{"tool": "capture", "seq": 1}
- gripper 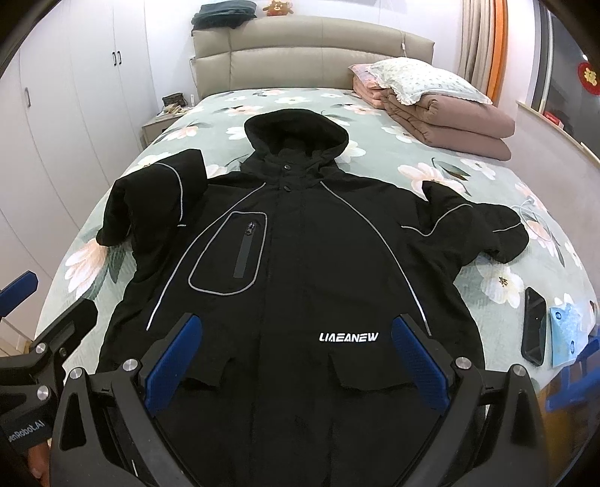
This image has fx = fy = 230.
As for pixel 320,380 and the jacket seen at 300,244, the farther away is the jacket seen at 300,244.
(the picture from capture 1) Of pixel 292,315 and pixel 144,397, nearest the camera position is pixel 144,397.
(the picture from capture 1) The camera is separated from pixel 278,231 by 0.387 metres.
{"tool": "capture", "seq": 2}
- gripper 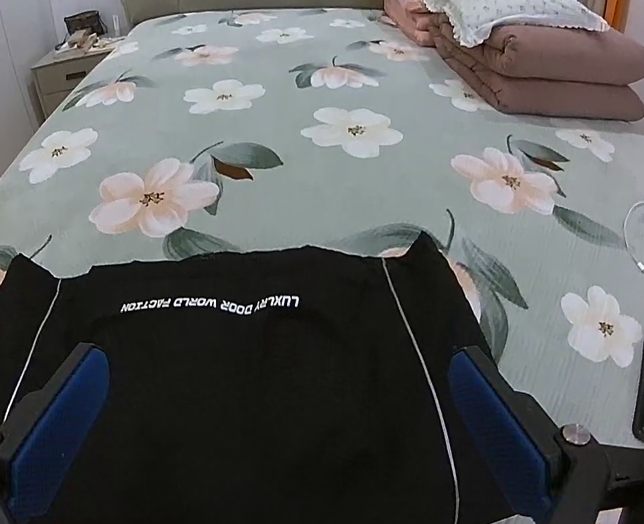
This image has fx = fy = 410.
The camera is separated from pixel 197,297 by 0.370 metres.
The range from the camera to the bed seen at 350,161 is 0.713 metres.
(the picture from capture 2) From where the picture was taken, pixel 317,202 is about 0.628 metres away.
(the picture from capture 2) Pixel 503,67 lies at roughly 0.870 metres from the camera.
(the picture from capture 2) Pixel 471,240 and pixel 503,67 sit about 0.577 metres from each other.
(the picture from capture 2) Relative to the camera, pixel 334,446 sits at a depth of 0.325 metres.
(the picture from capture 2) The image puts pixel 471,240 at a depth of 0.587 metres.
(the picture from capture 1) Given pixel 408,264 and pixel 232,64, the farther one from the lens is pixel 232,64.
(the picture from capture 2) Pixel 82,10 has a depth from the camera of 1.615 metres.
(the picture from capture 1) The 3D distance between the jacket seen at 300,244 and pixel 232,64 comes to 1.712 metres.
